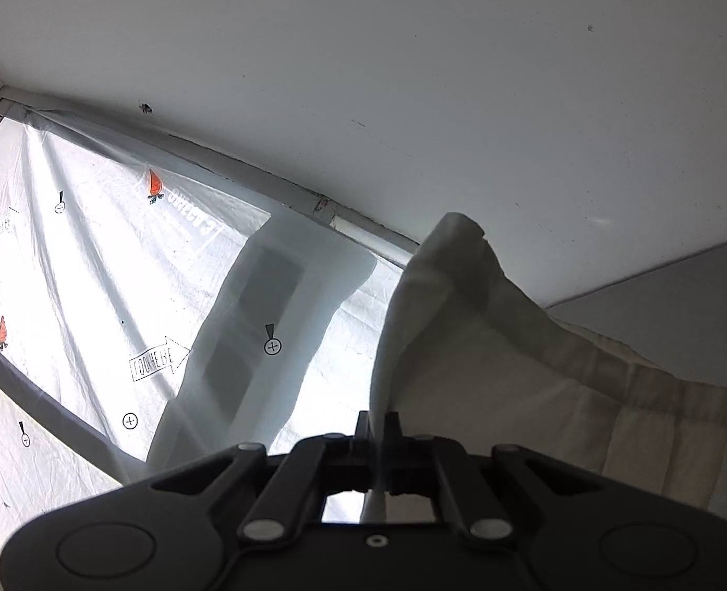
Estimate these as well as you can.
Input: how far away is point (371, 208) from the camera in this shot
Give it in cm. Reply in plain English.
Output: From the viewpoint of this photo, point (371, 208) is 66.0 centimeters away.
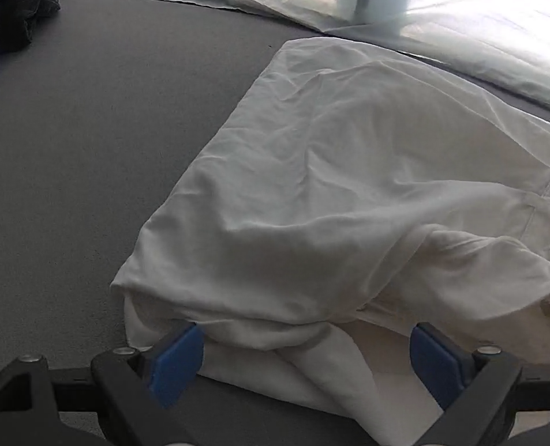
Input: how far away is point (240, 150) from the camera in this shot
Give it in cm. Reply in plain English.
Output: From the viewpoint of this photo, point (240, 150) is 23.7 centimeters away.
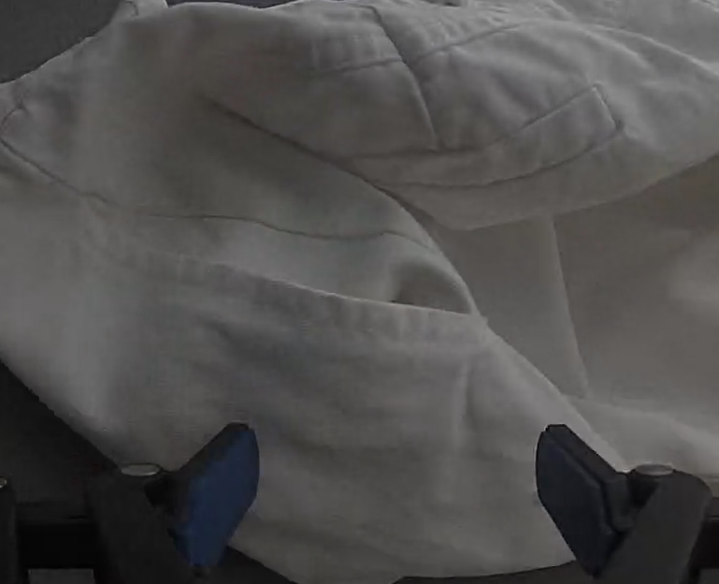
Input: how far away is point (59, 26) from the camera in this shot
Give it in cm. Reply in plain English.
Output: From the viewpoint of this photo, point (59, 26) is 24.2 centimeters away.
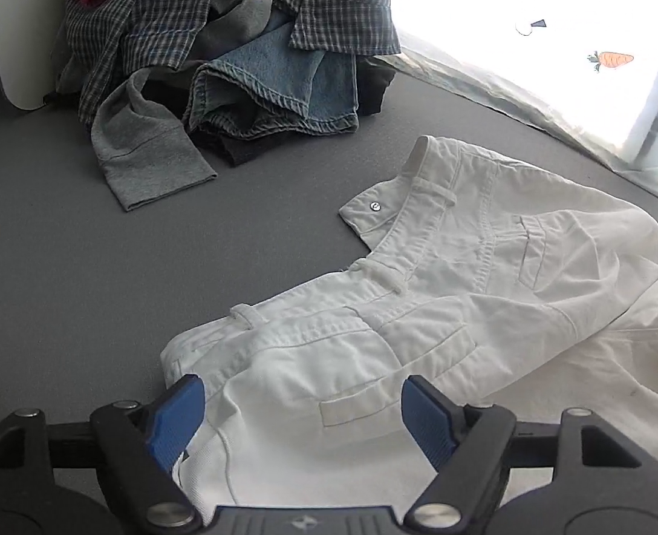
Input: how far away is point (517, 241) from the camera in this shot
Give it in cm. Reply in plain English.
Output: From the viewpoint of this photo, point (517, 241) is 34.3 centimeters away.
